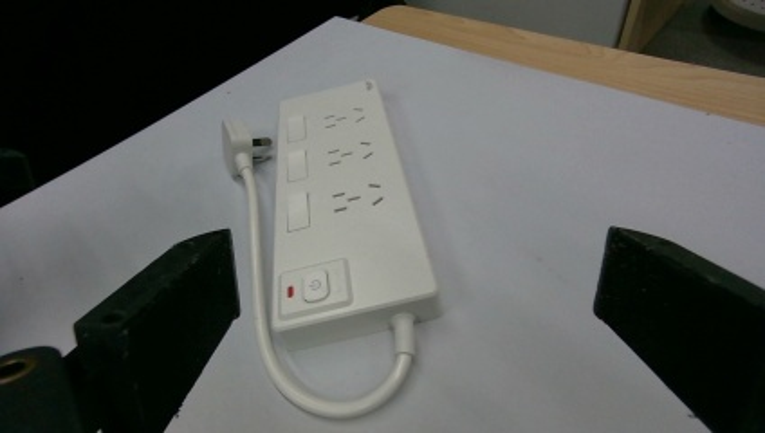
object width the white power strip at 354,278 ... 8.3 cm
